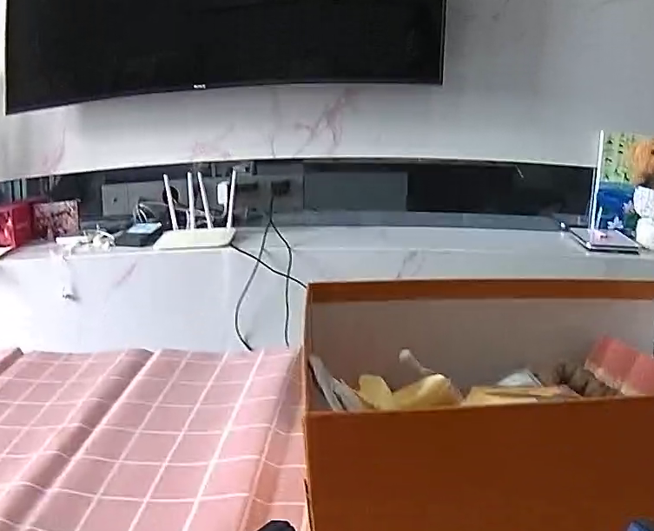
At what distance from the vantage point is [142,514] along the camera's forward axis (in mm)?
400

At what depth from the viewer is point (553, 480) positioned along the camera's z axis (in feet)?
0.941

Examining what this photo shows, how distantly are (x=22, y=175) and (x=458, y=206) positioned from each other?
131.5cm

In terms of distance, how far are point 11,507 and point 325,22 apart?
1395 millimetres

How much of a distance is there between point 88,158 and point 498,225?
119.2 cm

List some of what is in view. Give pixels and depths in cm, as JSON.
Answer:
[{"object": "open orange cardboard box", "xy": [545, 483], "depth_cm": 28.8}, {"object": "pink tablecloth", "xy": [50, 457], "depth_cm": 46.1}]

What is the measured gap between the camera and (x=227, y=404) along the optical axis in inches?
21.54

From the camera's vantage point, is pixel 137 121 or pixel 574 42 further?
pixel 137 121

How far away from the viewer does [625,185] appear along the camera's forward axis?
1.626 m

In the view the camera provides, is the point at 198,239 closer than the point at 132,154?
Yes

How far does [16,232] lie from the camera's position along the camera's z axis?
70.71 inches

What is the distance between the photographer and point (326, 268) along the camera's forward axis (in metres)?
1.545

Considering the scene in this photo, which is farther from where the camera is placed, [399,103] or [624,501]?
[399,103]

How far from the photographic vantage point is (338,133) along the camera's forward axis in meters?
1.721

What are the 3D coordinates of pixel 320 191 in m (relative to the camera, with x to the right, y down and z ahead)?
(-0.022, -0.202, 1.772)

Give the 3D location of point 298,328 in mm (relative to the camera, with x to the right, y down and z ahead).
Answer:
(-71, 152, 1592)

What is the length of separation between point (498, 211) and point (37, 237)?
1.366m

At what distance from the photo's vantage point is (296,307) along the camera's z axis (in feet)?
5.173
